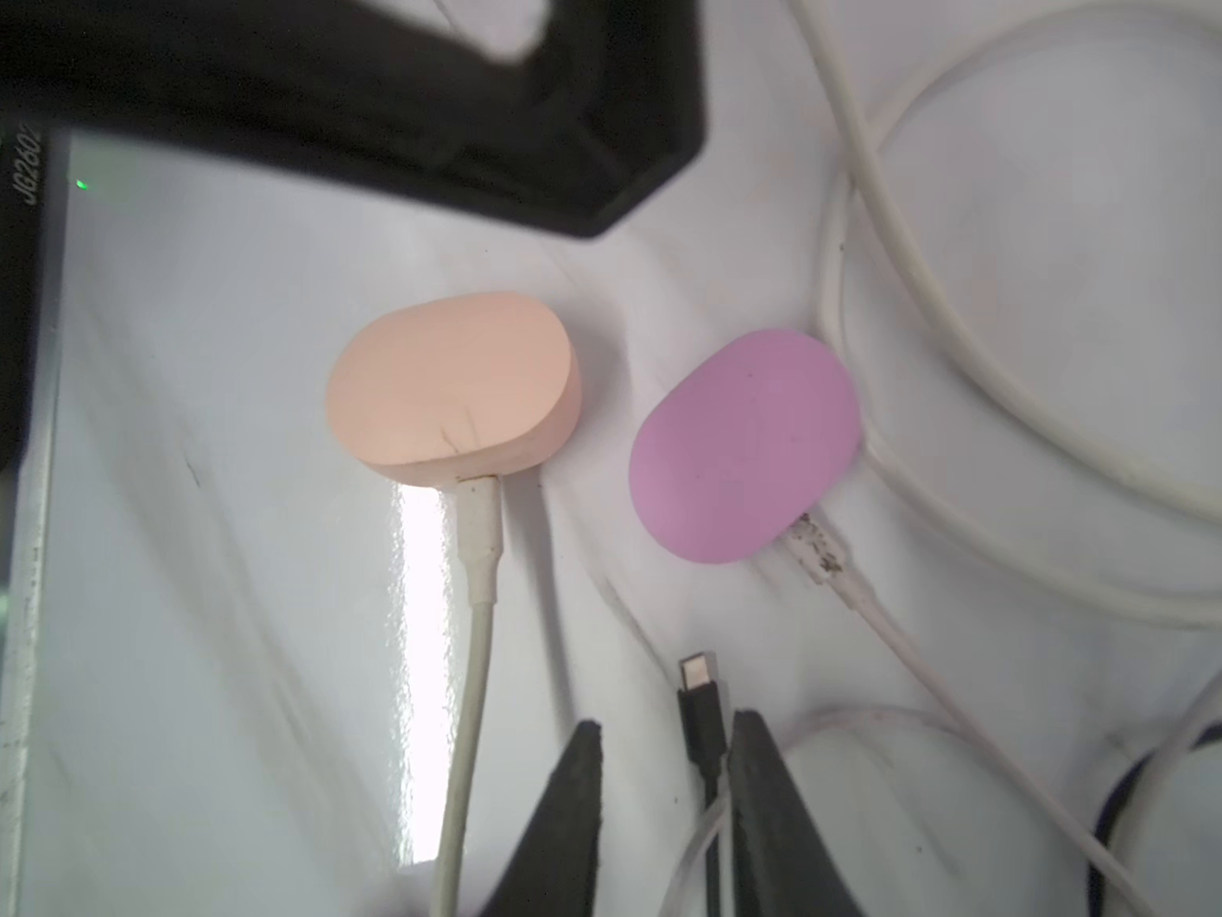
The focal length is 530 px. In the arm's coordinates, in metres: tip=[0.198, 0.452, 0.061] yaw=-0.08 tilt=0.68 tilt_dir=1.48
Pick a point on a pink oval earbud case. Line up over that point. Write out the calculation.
Pink oval earbud case: pixel (743, 443)
Where the gripper would land: (653, 706)
Error right in the image ≈ 0.020 m
Error up in the image ≈ 0.058 m
Image right, in the arm's axes = (cos(yaw), sin(yaw)) = (cos(-0.08), sin(-0.08)) = (0.997, -0.080)
Image up, in the arm's axes = (-sin(yaw), cos(yaw)) = (0.080, 0.997)
Move = error right × image right + error up × image up = 0.020 × (0.997, -0.080) + 0.058 × (0.080, 0.997) = (0.025, 0.056) m
Target = tip + move = (0.198, 0.452) + (0.025, 0.056) = (0.223, 0.508) m
Length of the move = √(0.025² + 0.056²) = 0.061 m
Lined up already (within 0.02 m)? 0.061 ≥ 0.02, so no
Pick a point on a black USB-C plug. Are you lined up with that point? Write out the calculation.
Black USB-C plug: pixel (700, 675)
Where the gripper would land: (653, 706)
Error right in the image ≈ 0.012 m
Error up in the image ≈ 0.007 m
Image right, in the arm's axes = (cos(yaw), sin(yaw)) = (cos(-0.08), sin(-0.08)) = (0.997, -0.080)
Image up, in the arm's axes = (-sin(yaw), cos(yaw)) = (0.080, 0.997)
Move = error right × image right + error up × image up = 0.012 × (0.997, -0.080) + 0.007 × (0.080, 0.997) = (0.013, 0.006) m
Target = tip + move = (0.198, 0.452) + (0.013, 0.006) = (0.211, 0.458) m
Length of the move = √(0.013² + 0.006²) = 0.014 m
Lined up (within 0.02 m)? 0.014 < 0.02, so yes
